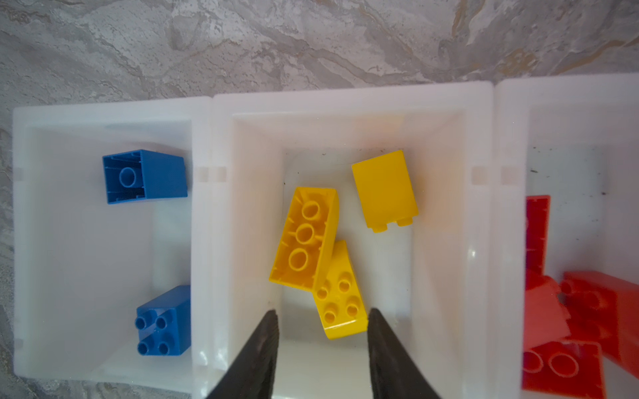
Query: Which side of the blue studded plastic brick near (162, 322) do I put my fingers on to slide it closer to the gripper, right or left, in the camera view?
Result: left
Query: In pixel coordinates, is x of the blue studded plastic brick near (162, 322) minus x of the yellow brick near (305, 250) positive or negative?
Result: negative
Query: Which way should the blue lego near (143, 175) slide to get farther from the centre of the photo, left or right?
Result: left
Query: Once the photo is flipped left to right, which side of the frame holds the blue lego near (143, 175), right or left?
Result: right
